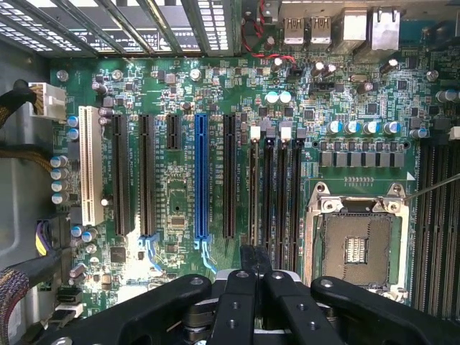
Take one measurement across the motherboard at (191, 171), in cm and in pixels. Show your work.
Actual span ≈ 26.8 cm
Edges: (54, 177), (418, 162)
Span in the image = √((418 - 54)² + (177 - 162)²) = 364 px
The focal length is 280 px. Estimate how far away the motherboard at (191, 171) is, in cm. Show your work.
Depth = focal length · actual span / span in the image = 280 · 26.8 / 364 = 20.6 cm
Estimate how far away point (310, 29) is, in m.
0.19
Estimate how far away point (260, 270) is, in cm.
12.4
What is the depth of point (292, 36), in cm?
18.5
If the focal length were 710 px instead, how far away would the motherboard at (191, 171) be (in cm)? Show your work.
Depth = focal length · actual span / span in the image = 710 · 26.8 / 364 = 52.3 cm
